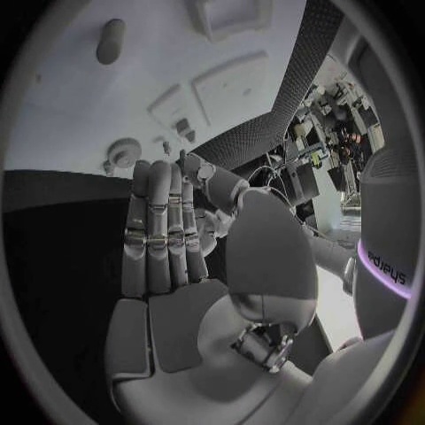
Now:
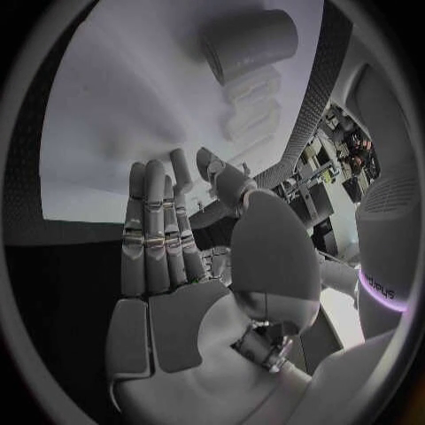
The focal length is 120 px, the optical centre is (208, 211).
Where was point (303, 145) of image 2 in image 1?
[291, 113]
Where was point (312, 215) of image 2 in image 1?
[297, 194]
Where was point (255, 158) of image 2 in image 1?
[240, 110]
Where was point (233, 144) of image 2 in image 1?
[217, 87]
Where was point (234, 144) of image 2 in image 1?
[218, 88]
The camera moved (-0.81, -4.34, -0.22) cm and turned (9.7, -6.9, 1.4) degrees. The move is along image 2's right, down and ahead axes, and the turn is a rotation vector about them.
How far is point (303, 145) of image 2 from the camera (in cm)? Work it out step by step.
Match in image 1: (291, 113)
Lens distortion: too large to triangulate
Estimated depth: about 28.9 cm
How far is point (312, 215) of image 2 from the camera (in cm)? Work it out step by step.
Match in image 1: (297, 194)
Lens distortion: too large to triangulate
Estimated depth: about 94.4 cm
